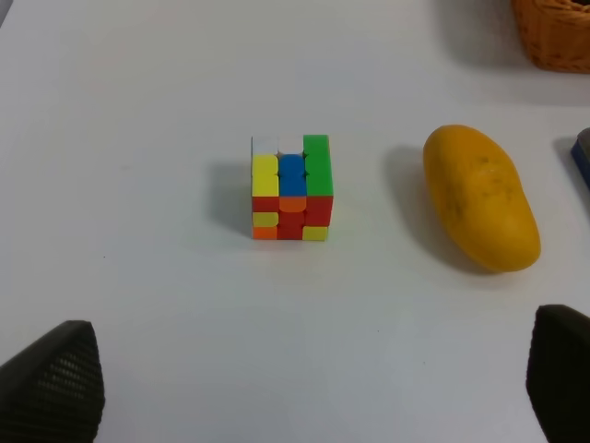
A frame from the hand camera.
[request] Is the mango at (484, 212) within a radius of 50 centimeters around the gripper fingertips? Reply YES or NO.
[reply] YES
